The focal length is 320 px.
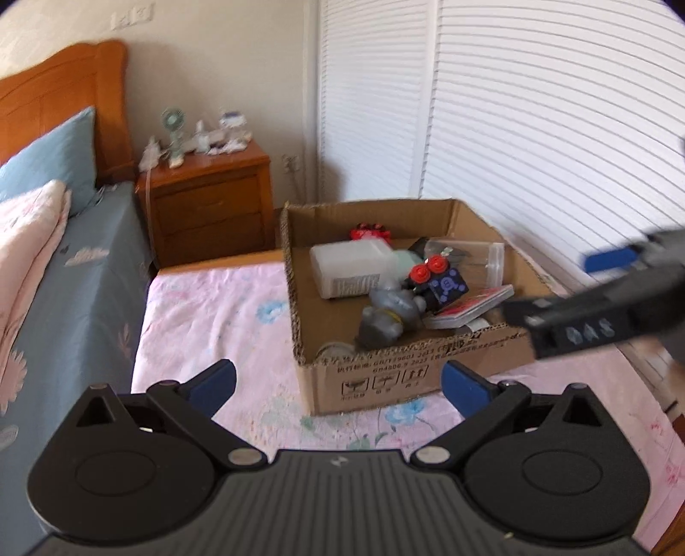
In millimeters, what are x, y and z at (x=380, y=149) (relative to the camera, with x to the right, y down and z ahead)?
(137, -454, 968)

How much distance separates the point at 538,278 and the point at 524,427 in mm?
253

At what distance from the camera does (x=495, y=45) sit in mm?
433

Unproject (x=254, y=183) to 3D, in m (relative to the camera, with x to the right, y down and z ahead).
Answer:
(-0.292, -0.366, 1.043)

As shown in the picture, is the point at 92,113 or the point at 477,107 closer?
the point at 477,107

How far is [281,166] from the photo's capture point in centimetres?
144.7

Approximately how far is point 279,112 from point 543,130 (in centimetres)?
117.6

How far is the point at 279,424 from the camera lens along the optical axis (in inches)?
9.57

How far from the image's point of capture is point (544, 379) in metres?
0.270

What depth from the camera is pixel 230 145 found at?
3.543 ft

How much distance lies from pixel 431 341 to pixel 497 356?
82 millimetres

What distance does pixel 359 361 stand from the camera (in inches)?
8.12

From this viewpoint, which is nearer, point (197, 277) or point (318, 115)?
point (197, 277)

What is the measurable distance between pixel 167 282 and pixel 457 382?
0.381 meters

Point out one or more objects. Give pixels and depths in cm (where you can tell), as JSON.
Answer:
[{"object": "wooden nightstand", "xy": [210, 201], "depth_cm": 100.5}, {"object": "open cardboard box", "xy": [385, 379], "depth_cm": 22.9}, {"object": "clear jar", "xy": [467, 261]}, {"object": "pink floral cloth", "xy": [214, 317], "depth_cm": 33.8}, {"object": "flat red packet", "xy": [471, 306], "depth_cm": 27.3}, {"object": "white plastic container", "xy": [349, 274], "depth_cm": 31.2}]

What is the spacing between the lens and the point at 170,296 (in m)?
0.359

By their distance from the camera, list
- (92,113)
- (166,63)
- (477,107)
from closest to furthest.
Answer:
(477,107)
(92,113)
(166,63)

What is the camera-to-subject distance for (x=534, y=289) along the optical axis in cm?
28.9
